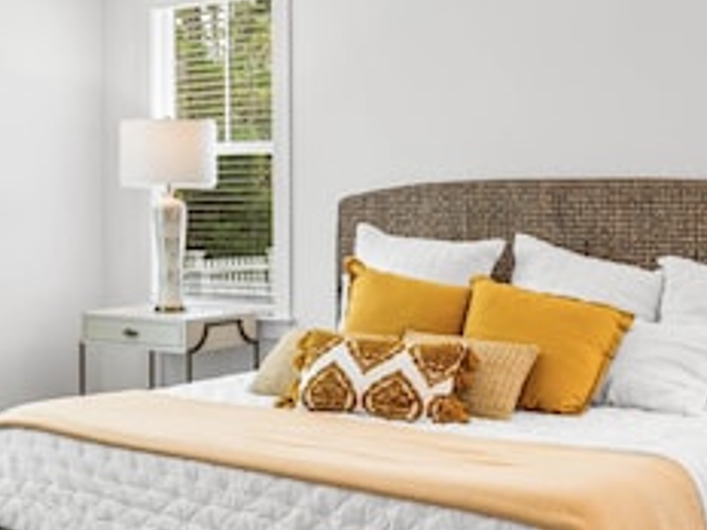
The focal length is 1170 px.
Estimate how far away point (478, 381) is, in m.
3.287
